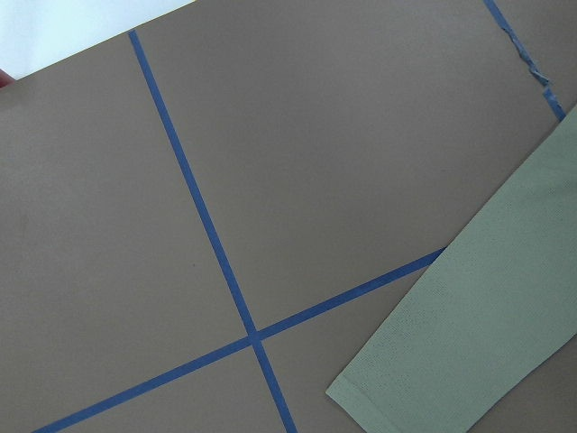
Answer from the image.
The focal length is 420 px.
Out of pixel <401, 23> and pixel <319, 407>, the one further from the camera is pixel <401, 23>.
Of pixel <211, 47> and pixel <536, 273>, the more remote from the camera is pixel <211, 47>.
The distance from the camera to pixel <387, 164> is 464 mm.
As the crow flies, pixel <211, 47> to pixel <536, 273> is 444 mm.
